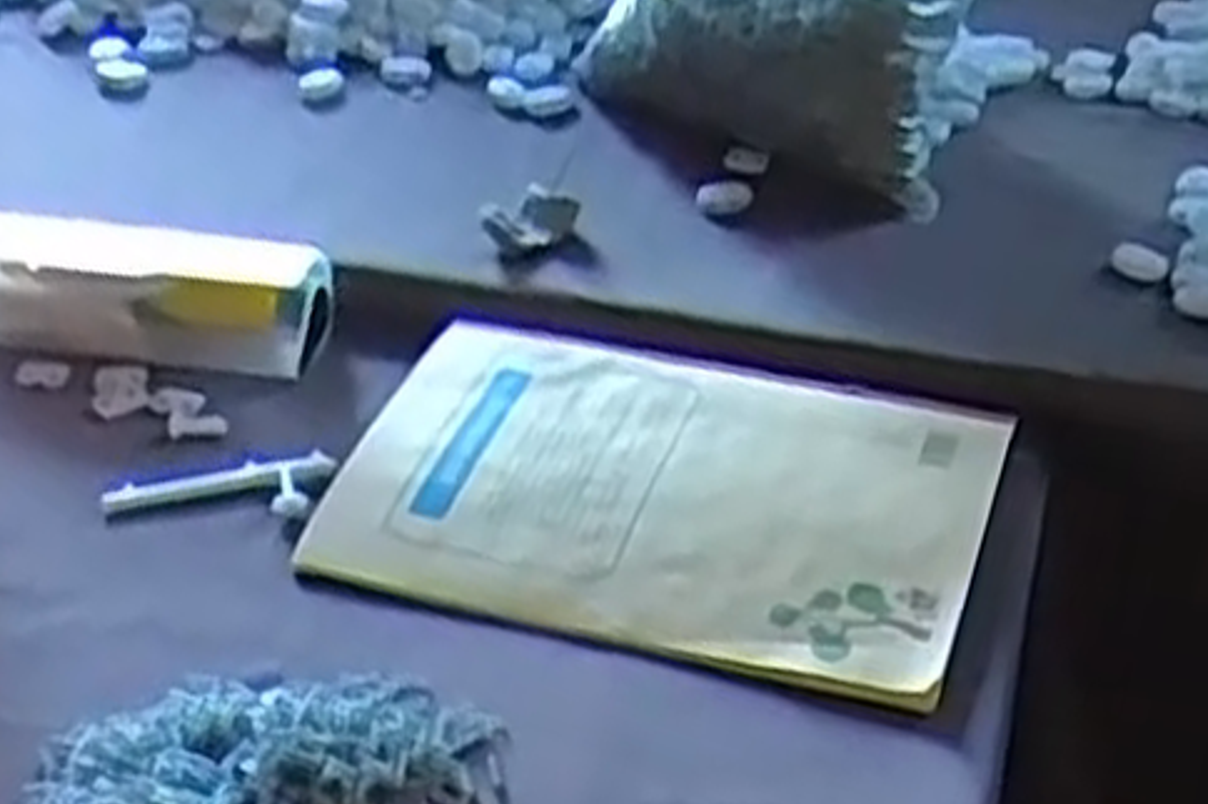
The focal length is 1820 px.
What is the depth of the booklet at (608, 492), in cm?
60.0
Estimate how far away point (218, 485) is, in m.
0.597
